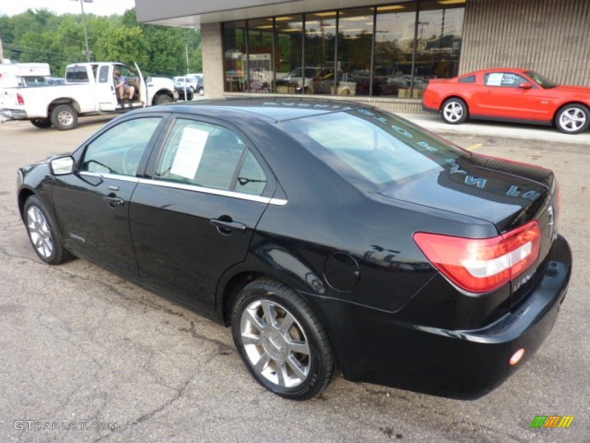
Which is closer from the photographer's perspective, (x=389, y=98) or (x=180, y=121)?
(x=180, y=121)

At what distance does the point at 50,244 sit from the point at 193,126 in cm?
223

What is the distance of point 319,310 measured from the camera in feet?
7.18

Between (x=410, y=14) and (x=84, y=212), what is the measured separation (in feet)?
44.8

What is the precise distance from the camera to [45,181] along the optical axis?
394cm

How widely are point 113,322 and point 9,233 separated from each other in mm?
2841

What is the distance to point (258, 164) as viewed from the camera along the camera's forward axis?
249 centimetres

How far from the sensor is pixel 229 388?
264 centimetres

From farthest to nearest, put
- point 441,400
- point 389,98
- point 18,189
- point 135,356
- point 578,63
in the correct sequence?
point 389,98, point 578,63, point 18,189, point 135,356, point 441,400

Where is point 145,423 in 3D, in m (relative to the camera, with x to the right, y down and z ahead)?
(-0.78, 1.05, 2.38)

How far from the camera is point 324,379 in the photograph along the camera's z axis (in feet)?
7.60

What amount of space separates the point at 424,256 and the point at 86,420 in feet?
6.33

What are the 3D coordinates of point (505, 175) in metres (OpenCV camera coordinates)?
(1.20, -0.26, 2.60)

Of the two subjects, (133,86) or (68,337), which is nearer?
(68,337)

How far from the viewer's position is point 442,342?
6.35 ft

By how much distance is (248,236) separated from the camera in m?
2.41

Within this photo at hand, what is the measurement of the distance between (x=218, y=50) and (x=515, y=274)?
19766 mm

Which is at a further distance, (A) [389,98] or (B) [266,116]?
(A) [389,98]

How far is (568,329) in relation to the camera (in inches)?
121

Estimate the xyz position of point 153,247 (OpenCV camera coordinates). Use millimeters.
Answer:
(-931, 172, 3014)

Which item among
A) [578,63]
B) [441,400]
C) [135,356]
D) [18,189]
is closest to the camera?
[441,400]

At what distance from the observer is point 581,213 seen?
17.9 feet

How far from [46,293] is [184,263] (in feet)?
5.68
